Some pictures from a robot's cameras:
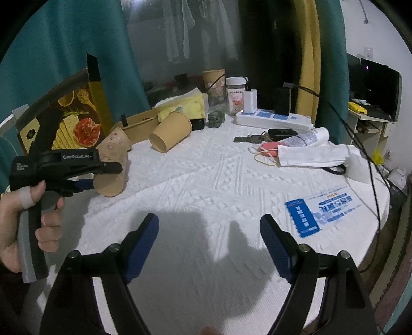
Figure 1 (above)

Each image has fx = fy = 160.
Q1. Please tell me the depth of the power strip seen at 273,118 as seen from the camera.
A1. Roughly 33.0 centimeters.

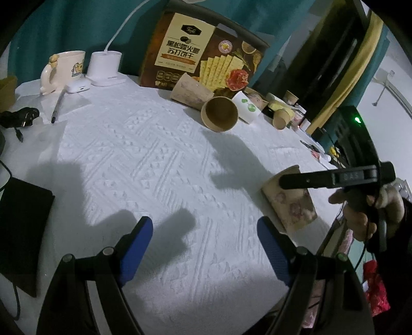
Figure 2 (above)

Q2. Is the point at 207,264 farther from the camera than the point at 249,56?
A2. No.

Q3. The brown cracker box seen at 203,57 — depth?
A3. Roughly 33.0 centimeters.

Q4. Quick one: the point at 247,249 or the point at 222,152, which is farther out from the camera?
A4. The point at 222,152.

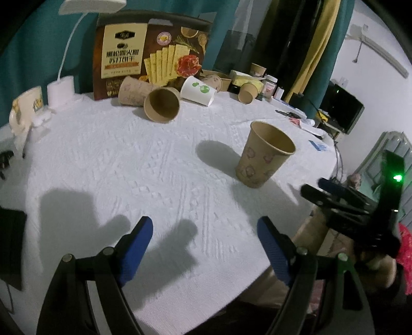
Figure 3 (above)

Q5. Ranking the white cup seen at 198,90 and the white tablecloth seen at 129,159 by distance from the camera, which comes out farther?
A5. The white cup.

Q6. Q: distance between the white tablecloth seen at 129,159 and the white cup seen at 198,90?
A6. Roughly 27.1 centimeters.

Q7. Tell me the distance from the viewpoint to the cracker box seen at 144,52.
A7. Roughly 29.7 centimeters.

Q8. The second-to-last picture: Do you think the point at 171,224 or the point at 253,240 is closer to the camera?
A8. The point at 171,224.

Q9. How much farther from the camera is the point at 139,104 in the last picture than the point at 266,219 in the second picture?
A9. 21.4 centimeters.

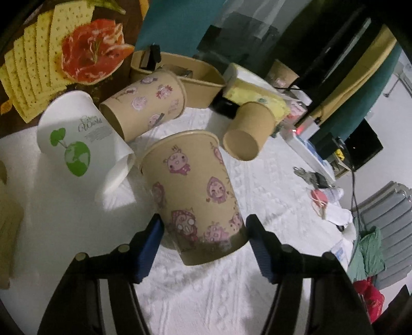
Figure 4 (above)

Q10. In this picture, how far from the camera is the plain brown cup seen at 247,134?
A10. Roughly 19.1 centimeters.

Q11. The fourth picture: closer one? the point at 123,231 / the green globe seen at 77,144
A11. The green globe seen at 77,144.

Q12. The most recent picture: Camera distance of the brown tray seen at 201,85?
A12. Roughly 21.3 centimeters.

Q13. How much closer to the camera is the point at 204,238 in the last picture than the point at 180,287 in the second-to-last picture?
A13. 3.4 centimeters.

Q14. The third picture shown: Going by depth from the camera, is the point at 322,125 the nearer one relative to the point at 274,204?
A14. No.

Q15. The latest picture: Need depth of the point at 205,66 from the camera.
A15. Roughly 27.0 centimeters.

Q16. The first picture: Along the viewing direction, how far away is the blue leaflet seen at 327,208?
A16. Roughly 15.7 centimeters.

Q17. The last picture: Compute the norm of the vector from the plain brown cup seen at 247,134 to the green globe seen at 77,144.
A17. Roughly 18.3 centimeters.

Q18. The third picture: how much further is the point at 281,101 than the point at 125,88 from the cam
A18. Roughly 32.2 centimeters.

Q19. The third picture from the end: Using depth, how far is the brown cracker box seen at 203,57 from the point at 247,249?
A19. Roughly 43.3 centimeters.

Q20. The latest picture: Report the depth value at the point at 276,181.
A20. Roughly 24.2 centimeters.

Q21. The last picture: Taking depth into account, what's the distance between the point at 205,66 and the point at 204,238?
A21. Roughly 31.8 centimeters.

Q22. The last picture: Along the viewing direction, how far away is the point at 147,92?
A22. Roughly 13.9 centimeters.

